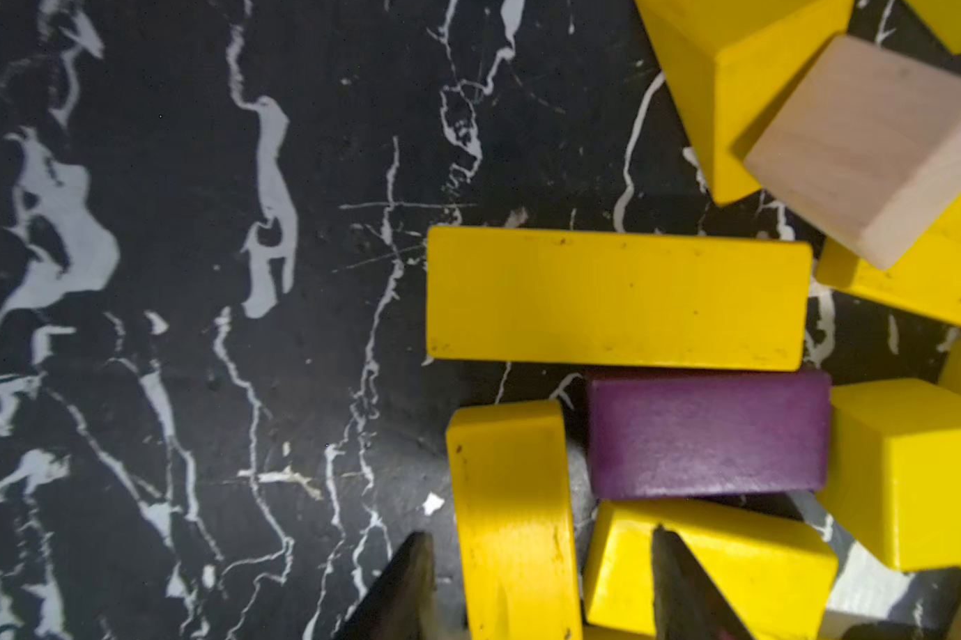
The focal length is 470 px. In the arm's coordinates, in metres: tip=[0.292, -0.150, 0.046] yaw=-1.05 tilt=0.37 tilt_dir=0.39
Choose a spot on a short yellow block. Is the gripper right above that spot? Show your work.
Short yellow block: pixel (514, 521)
Where the gripper would land: (542, 502)
Gap right in the image ≈ -0.006 m
Gap up in the image ≈ -0.005 m
Image right, in the arm's axes = (cos(yaw), sin(yaw)) = (cos(-1.05), sin(-1.05)) = (0.498, -0.867)
Image up, in the arm's axes = (-sin(yaw), cos(yaw)) = (0.867, 0.498)
Move = gap right × image right + gap up × image up = -0.006 × (0.498, -0.867) + (-0.005) × (0.867, 0.498) = (-0.007, 0.003) m
Goal = tip + move = (0.292, -0.150) + (-0.007, 0.003) = (0.285, -0.147) m
Length of the move = √((-0.007)² + 0.003²) = 0.008 m
Lined up (within 0.02 m)? 0.008 < 0.02, so yes
